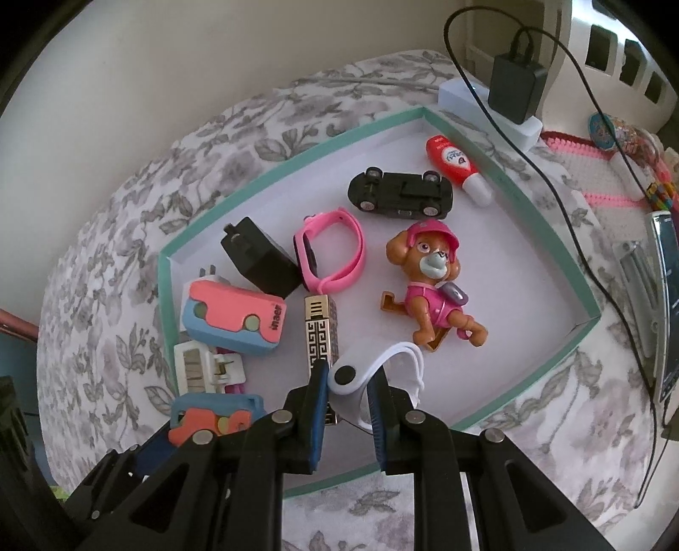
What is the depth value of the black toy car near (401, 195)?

around 165 mm

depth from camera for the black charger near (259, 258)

around 144 mm

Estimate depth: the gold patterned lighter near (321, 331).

around 153 mm

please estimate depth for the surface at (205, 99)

around 314 mm

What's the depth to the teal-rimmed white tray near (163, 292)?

around 192 mm

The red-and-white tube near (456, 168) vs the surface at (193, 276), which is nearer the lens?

the red-and-white tube near (456, 168)

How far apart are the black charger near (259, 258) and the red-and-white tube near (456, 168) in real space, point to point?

around 158 mm

